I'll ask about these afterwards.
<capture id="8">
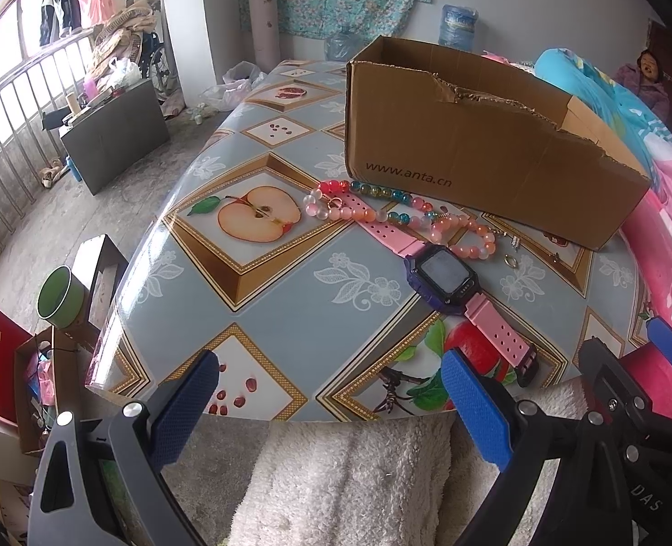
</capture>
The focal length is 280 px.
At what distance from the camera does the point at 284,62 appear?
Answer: Close to 554 millimetres.
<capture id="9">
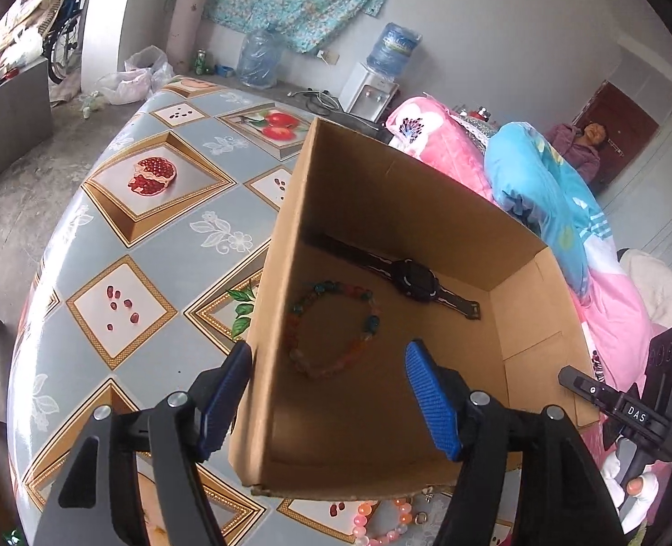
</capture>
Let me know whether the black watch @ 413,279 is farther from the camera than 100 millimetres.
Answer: yes
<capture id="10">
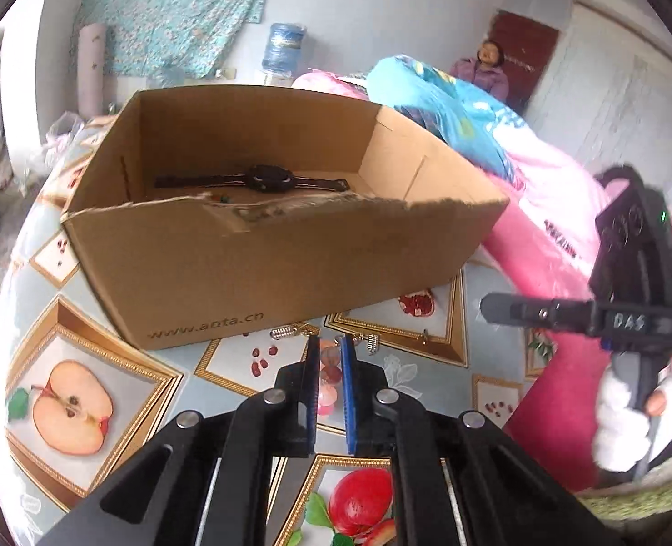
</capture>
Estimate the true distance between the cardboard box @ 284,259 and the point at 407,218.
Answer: Just about 74 millimetres.
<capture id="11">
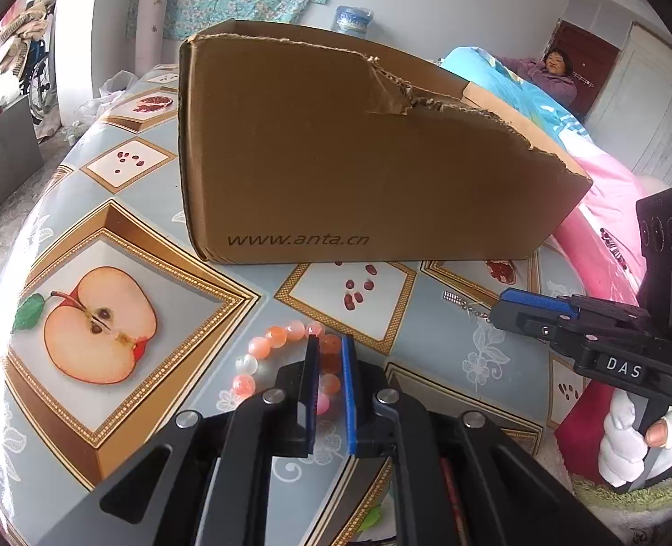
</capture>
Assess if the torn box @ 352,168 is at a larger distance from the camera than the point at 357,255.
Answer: no
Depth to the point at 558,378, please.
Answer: 164 millimetres from the camera.
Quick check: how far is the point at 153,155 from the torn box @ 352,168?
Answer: About 186 millimetres.
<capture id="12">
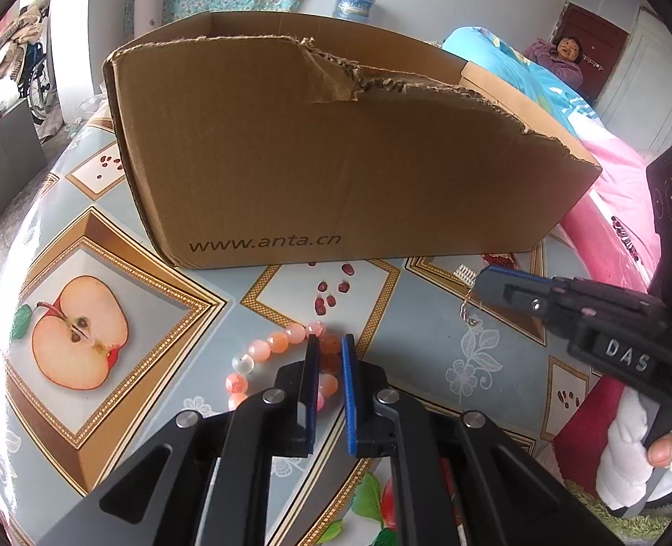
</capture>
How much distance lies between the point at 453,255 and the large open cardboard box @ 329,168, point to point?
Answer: Roughly 128 millimetres.
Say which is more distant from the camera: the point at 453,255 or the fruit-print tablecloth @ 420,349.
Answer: It would be the point at 453,255.
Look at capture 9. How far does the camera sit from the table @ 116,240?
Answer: Approximately 179 millimetres.
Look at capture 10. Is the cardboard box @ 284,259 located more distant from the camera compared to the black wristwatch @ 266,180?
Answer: no
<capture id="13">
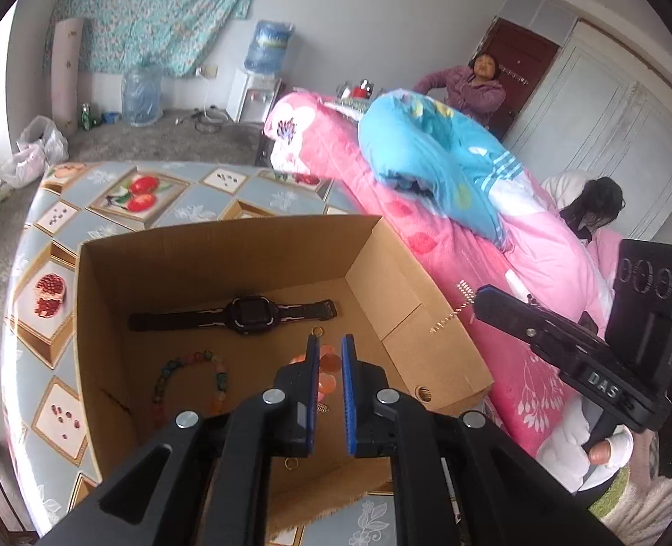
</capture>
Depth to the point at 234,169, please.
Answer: Around 452 millimetres.
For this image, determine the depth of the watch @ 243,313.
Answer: That's 278 millimetres.
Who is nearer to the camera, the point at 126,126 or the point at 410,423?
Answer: The point at 410,423 is the nearer one.
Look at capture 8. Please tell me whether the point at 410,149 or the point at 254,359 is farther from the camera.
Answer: My answer is the point at 410,149.
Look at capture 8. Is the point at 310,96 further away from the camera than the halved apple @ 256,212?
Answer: yes
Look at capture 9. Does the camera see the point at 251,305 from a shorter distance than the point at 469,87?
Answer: yes
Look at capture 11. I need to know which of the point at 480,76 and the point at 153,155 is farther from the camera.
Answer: That's the point at 480,76.
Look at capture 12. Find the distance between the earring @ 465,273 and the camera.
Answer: It's about 187 millimetres away.
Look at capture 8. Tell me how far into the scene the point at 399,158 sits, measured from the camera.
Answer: About 216 millimetres from the camera.
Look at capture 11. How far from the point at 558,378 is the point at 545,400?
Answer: It's about 34 millimetres.
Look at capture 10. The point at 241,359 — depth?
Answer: 172 millimetres, roughly.
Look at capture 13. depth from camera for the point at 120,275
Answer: Roughly 190 millimetres from the viewpoint.
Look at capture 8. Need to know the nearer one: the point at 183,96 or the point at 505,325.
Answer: The point at 505,325, it seems.
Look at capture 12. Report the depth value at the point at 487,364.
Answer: Roughly 148 millimetres from the viewpoint.
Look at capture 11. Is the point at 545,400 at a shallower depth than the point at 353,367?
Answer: no
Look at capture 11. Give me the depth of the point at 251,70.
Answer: Estimated at 68 millimetres.
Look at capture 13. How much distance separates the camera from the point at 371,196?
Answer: I'd estimate 534 millimetres.
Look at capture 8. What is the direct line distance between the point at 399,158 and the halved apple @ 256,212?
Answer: Best guess: 129 millimetres.
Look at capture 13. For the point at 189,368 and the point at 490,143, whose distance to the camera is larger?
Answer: The point at 490,143.
